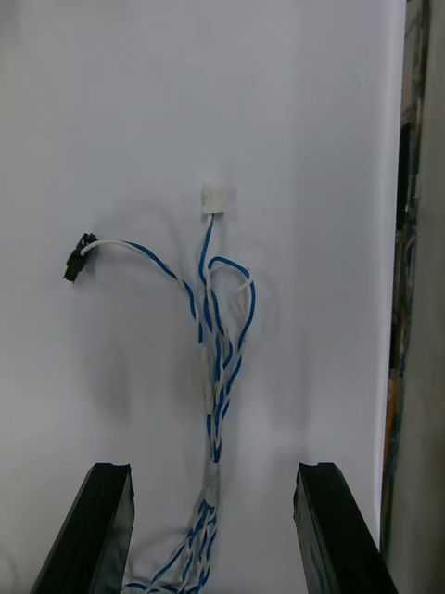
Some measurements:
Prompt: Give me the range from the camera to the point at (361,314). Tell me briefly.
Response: Its depth is about 10 cm.

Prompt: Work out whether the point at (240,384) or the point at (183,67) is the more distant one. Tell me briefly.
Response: The point at (240,384) is the more distant one.

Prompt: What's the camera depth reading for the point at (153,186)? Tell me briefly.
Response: Maybe 10 cm.

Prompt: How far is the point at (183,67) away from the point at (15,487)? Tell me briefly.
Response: Looks like 15 cm.

